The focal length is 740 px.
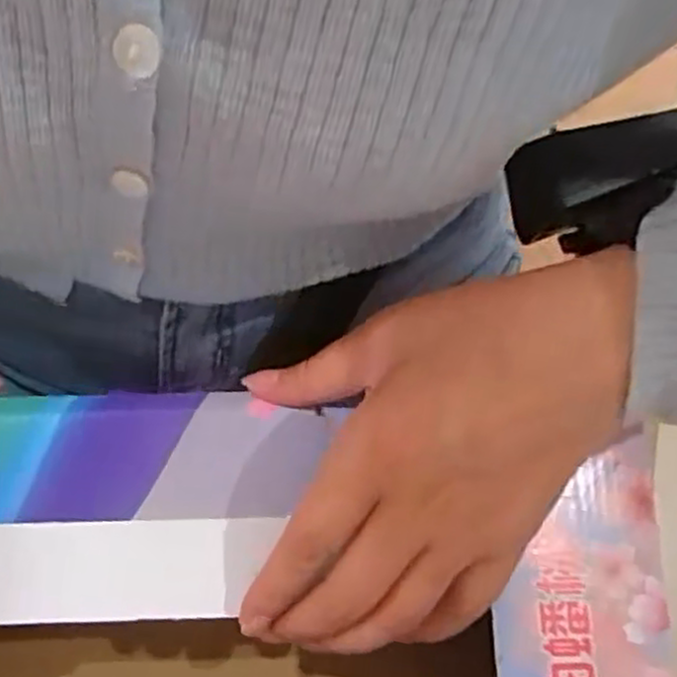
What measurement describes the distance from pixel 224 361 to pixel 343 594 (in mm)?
126

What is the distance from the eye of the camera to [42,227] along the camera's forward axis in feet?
0.793

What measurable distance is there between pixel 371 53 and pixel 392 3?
1.1 cm

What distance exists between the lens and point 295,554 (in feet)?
0.851

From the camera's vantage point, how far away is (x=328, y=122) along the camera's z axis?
200 millimetres

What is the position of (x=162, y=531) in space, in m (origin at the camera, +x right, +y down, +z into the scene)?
(-0.072, 0.078, 0.282)

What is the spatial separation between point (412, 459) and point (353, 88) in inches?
4.42

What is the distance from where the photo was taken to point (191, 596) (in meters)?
0.274

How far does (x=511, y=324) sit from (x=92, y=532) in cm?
17.3

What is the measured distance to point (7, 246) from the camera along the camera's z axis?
0.264 meters

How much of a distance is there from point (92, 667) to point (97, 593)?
7.4 centimetres

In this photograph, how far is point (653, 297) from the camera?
9.38 inches

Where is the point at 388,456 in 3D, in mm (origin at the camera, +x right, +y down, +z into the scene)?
(14, 40, 246)

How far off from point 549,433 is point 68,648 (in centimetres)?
23.8

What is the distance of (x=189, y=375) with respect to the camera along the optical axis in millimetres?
334

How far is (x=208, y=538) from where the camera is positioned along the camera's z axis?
0.922 feet

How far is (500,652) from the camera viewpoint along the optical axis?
0.903ft

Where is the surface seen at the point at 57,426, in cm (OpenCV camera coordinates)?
(-11.2, 3.5, 27.5)
